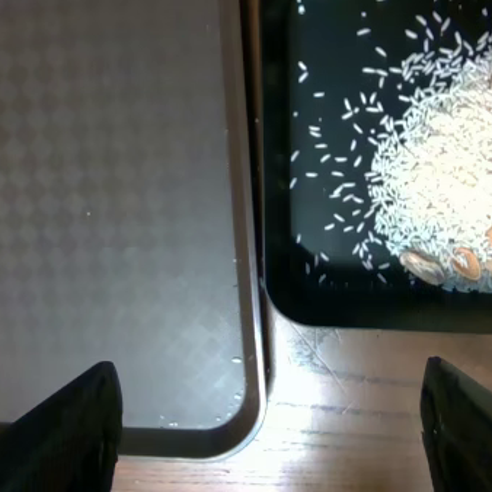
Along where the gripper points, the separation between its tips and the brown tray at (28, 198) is 0.206 m.
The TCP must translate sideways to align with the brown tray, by 0.149 m to the left.
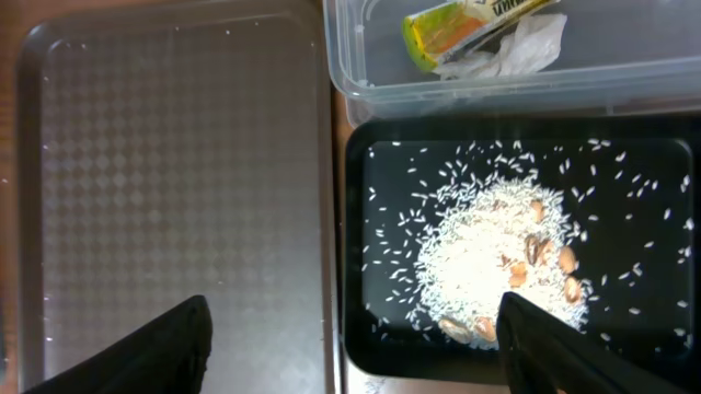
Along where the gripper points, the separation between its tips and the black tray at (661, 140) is 0.190 m.
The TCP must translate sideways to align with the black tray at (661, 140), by 0.236 m to the right.
